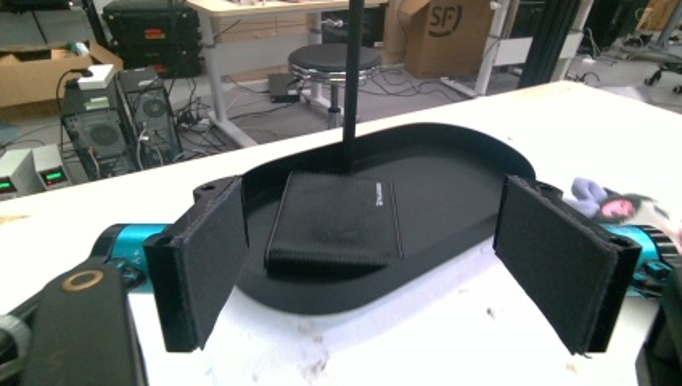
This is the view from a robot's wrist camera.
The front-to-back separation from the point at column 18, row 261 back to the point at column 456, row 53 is 2178 millimeters.
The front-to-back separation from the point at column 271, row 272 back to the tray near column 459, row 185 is 102 millimeters.
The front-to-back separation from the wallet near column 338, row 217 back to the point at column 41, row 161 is 946 millimeters.
